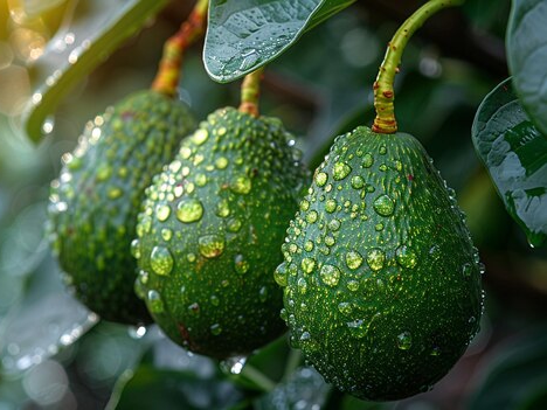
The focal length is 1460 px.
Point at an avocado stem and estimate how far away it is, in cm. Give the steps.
Location: (250, 94)
Opposite edges: (248, 113), (255, 70)
Span in pixels = sqrt((255 - 248)**2 + (113 - 70)**2) = 44 px
True span ~ 1.9 cm
Distance = focal length * true span / span in pixels = 1460 * 1.9 / 44 = 63.0 cm
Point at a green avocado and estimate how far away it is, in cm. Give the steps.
Location: (381, 270)
Opposite edges: (369, 130), (388, 398)
Span in pixels = sqrt((388 - 369)**2 + (398 - 130)**2) = 269 px
True span ~ 10.1 cm
Distance = focal length * true span / span in pixels = 1460 * 10.1 / 269 = 54.8 cm
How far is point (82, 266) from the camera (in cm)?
66.4
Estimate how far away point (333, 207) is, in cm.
54.9
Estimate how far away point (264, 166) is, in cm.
60.5
